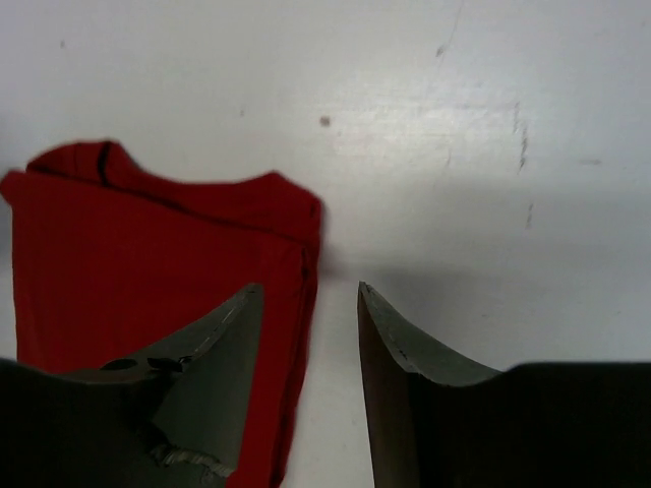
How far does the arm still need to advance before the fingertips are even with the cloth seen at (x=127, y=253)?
8.2 cm

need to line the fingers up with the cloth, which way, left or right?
Left

